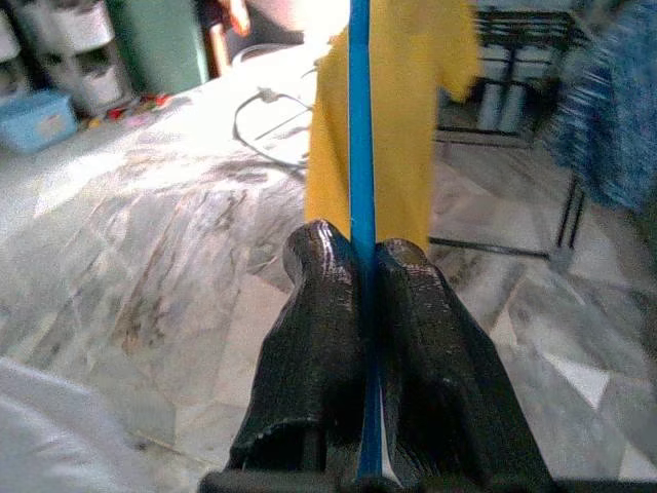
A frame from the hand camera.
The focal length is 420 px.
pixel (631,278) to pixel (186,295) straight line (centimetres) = 114.3
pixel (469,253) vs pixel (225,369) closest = pixel (225,369)
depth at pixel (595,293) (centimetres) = 102.2
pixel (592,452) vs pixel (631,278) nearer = pixel (592,452)
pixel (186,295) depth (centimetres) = 110.7
